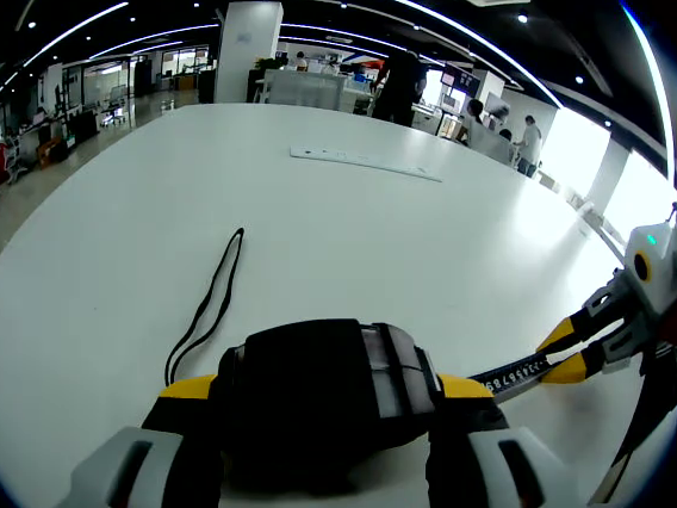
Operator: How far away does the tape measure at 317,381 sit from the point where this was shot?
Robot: Seen from the camera, the tape measure at 317,381 lies at a depth of 0.056 metres.
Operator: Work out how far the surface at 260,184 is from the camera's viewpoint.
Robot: From where the picture was taken, the surface at 260,184 is about 0.294 metres away.
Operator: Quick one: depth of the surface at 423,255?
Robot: The surface at 423,255 lies at roughly 0.250 metres from the camera.
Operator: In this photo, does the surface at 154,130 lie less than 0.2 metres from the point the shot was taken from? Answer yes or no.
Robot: No
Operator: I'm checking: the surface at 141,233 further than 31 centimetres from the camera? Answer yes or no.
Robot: No
